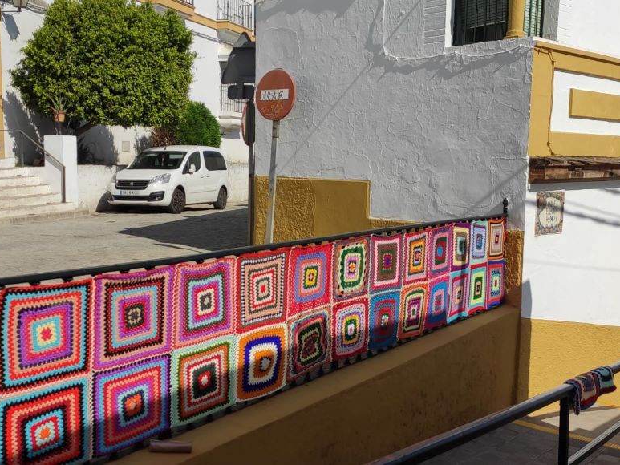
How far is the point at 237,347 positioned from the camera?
14.8 feet

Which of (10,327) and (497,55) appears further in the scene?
(497,55)

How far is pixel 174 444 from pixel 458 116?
5462 mm

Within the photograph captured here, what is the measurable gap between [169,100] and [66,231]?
6787 mm

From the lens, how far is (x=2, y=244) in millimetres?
11582

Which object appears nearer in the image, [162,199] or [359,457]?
[359,457]

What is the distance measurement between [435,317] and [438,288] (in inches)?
10.5

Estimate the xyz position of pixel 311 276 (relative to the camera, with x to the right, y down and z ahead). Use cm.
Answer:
(1, 31, 516)

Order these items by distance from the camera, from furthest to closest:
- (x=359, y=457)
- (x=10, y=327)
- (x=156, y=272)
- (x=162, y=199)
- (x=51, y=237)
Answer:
(x=162, y=199)
(x=51, y=237)
(x=359, y=457)
(x=156, y=272)
(x=10, y=327)

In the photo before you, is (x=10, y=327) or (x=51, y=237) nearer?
(x=10, y=327)

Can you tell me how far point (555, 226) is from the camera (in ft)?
26.3

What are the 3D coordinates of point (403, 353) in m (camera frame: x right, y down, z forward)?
(0.75, 0.97, 5.94)

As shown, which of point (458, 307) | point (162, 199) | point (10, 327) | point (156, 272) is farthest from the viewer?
point (162, 199)

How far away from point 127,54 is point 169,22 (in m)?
1.95

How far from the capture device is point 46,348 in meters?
3.42

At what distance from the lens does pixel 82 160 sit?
20.8 m

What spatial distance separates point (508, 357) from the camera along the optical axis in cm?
761

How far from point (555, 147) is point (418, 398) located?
3396mm

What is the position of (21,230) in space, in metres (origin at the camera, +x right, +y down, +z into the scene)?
(-5.23, -0.04, 13.54)

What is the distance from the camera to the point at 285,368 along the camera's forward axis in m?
4.91

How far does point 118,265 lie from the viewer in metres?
3.76

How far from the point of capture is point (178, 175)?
17.5m

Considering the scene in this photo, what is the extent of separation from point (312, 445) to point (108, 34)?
50.6 ft
